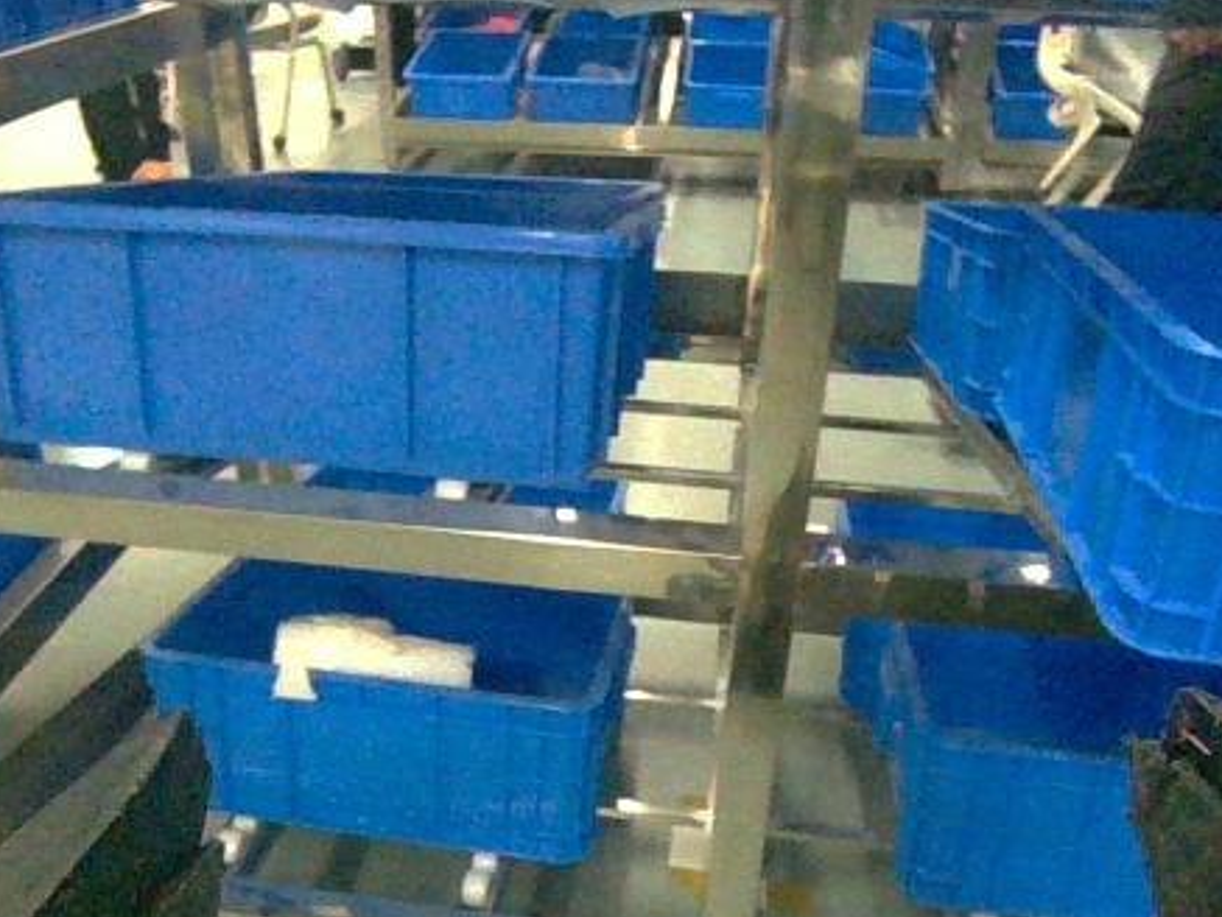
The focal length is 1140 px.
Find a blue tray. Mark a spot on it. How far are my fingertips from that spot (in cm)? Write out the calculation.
Where the fingertips would meet: at (684, 754), depth ≈ 10.0 cm
Blue tray: at (493, 764), depth ≈ 99.4 cm
Ahead = object depth - fingertip depth = 99.4 - 10.0 = 89.4 cm
Right of the fingertips ≈ -8.9 cm
Down from the fingertips ≈ 21.1 cm
Straight-line distance = sqrt(ahead^2 + right^2 + down^2) = sqrt(89.4^2 + (-8.9)^2 + 21.1^2) = 92.3 cm
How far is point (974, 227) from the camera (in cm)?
102.9
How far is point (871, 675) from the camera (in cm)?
122.9
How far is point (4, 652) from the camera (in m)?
1.107
